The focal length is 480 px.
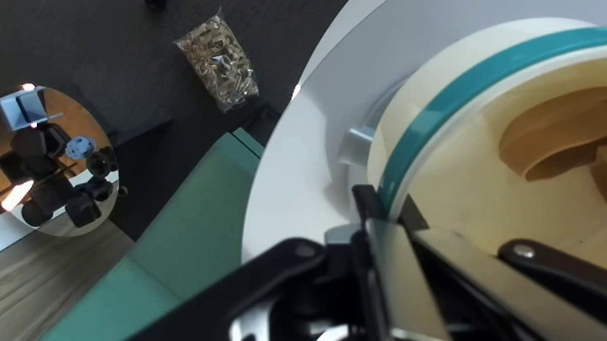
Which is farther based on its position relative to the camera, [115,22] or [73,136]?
[115,22]

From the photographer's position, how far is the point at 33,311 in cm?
141.5

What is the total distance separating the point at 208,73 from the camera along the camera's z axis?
59.01 inches

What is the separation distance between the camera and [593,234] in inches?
7.53

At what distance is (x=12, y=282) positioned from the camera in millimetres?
1439

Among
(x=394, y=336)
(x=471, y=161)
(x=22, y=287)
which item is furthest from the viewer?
(x=22, y=287)

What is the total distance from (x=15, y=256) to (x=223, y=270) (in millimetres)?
742

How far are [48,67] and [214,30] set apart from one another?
0.690 meters

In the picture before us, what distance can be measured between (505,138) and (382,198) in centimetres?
6.8

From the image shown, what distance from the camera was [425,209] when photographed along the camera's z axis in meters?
0.191

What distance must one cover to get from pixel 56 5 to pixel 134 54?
1.072 ft

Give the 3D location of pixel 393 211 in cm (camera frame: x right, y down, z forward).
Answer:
(2.6, 1.2, 14.1)

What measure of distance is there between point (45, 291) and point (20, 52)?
2.846ft

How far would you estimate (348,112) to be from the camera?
0.254m

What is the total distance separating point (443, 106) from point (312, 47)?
1.385 m

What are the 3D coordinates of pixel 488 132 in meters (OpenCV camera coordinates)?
(0.069, -0.014, 0.182)

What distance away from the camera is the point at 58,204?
1.403 meters

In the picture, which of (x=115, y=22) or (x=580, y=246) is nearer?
(x=580, y=246)

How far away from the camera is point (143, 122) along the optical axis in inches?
66.52

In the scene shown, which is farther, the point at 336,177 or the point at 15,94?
the point at 15,94

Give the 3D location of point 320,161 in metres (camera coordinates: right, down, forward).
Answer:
(0.009, -0.005, 0.267)

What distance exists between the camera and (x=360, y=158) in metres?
0.239

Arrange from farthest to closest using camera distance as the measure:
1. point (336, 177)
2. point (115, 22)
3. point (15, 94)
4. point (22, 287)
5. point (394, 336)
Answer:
point (115, 22), point (22, 287), point (15, 94), point (336, 177), point (394, 336)
